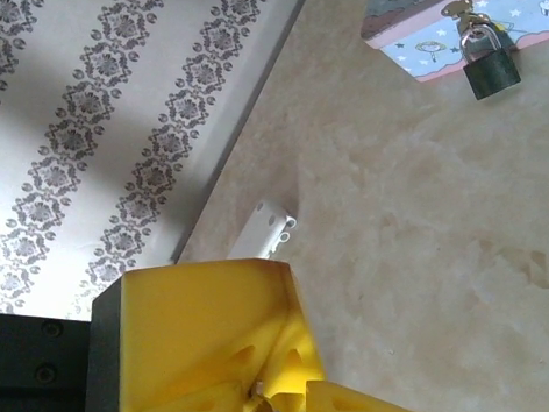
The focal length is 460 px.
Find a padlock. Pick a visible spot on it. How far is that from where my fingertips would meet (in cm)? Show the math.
Where the fingertips would meet: pixel (275, 404), depth ≈ 9.3 cm
Padlock: pixel (489, 65), depth ≈ 32.7 cm
Forward = object depth - fingertip depth = 32.7 - 9.3 = 23.4 cm
Right of the fingertips ≈ 15.5 cm
Down from the fingertips ≈ -15.5 cm
Total distance = √(forward² + right² + down²) = √(23.4² + 15.5² + (-15.5)²) = 32.1 cm
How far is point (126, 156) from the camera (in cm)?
70.1
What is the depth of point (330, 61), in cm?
55.6
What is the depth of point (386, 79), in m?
0.455
